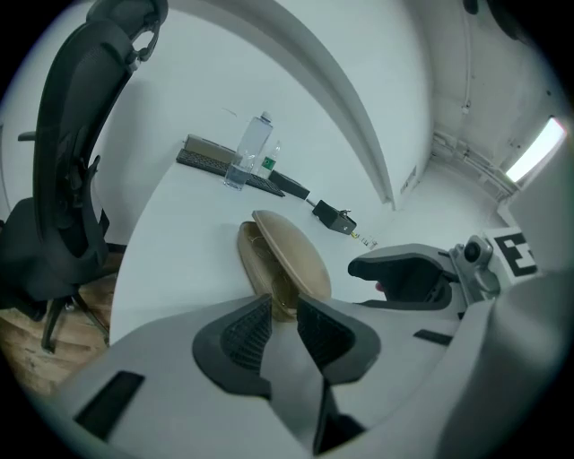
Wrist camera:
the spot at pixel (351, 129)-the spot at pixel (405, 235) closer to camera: spot at pixel (351, 129)
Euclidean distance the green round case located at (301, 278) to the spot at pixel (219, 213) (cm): not in this picture
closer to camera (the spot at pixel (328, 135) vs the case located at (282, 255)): case located at (282, 255)
